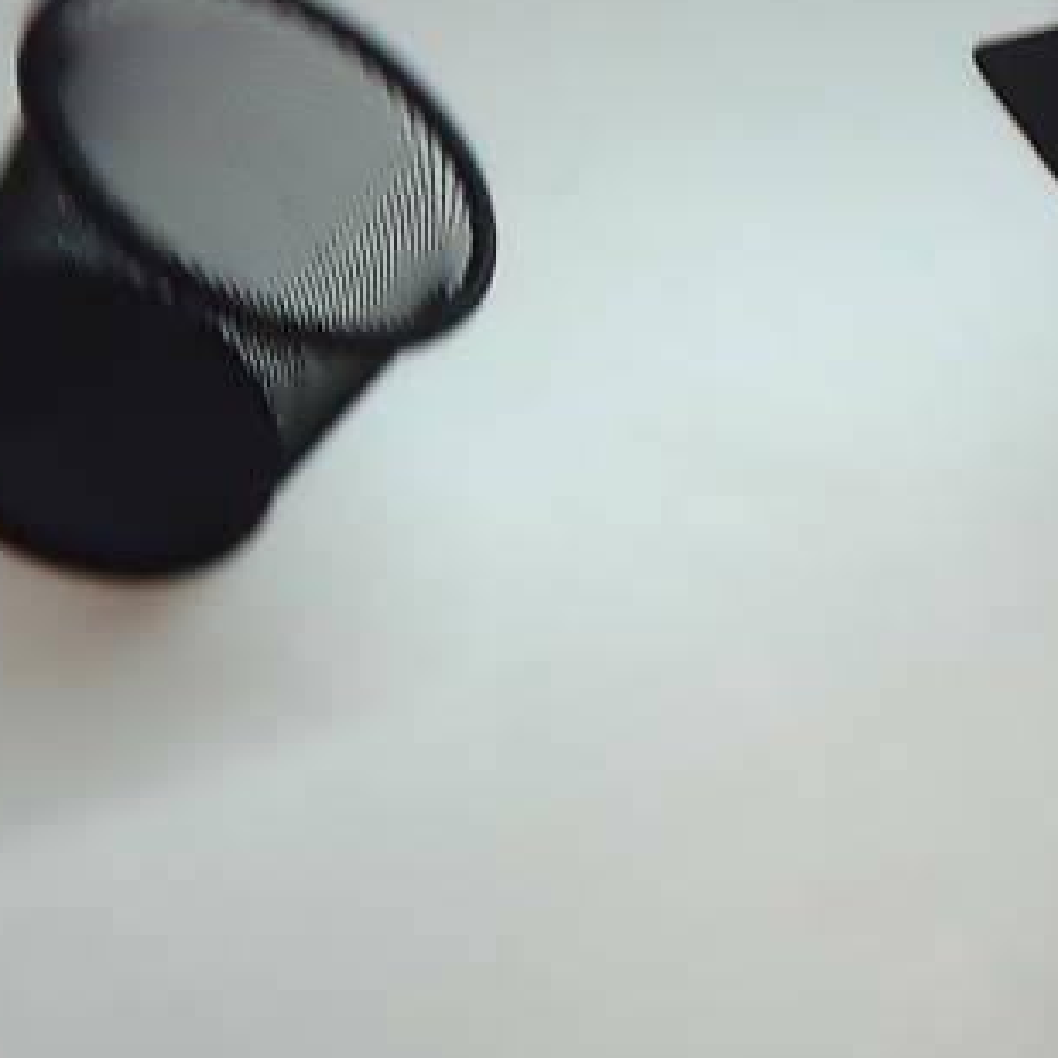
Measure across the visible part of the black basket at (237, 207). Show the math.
Physical span ≈ 12.4 cm
Opposite edges: (96, 569), (316, 4)
Span in the image = √((316 - 96)² + (569 - 4)²) = 606 px
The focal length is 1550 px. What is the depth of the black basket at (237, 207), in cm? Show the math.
Distance = focal length · physical span / span in the image = 1550 · 12.4 / 606 = 31.7 cm
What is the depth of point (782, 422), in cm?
50.7
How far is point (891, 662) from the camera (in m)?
0.486
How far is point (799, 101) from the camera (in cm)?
61.1
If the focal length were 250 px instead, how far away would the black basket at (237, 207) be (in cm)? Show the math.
Distance = focal length · physical span / span in the image = 250 · 12.4 / 606 = 5.1 cm
